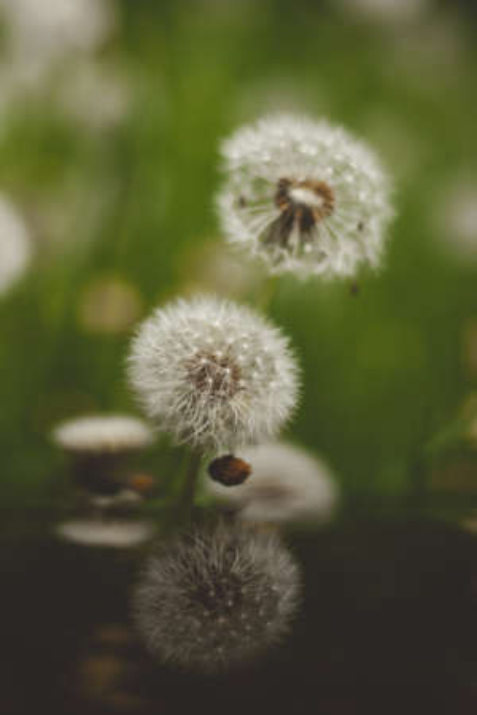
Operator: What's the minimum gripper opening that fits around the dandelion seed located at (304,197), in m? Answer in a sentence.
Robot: The real-world width of the dandelion seed located at (304,197) is close to 0.047m.
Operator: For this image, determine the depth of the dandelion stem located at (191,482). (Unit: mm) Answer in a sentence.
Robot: From the lens, the dandelion stem located at (191,482) is about 327mm away.
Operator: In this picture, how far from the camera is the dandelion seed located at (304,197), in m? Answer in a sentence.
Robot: In camera coordinates, the dandelion seed located at (304,197) has a depth of 0.347m.
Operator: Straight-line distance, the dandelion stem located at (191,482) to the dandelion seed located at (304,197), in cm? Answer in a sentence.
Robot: The direct distance between the dandelion stem located at (191,482) and the dandelion seed located at (304,197) works out to 7.5cm.
